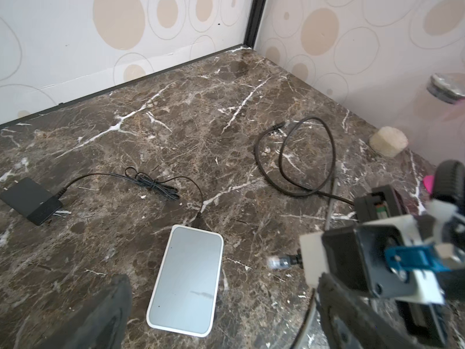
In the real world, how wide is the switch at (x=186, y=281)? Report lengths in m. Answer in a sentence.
A gripper closing on the switch at (x=186, y=281) needs an opening of about 0.071 m.
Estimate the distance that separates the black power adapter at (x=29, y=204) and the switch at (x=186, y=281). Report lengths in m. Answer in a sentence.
Measured in 3D, the distance from the black power adapter at (x=29, y=204) to the switch at (x=186, y=281) is 0.210 m.
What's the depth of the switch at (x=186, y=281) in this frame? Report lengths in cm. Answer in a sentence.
The switch at (x=186, y=281) appears at a camera distance of 22.5 cm.
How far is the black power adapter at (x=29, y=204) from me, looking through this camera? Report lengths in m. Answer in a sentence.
Looking through the camera, the black power adapter at (x=29, y=204) is about 0.238 m away.
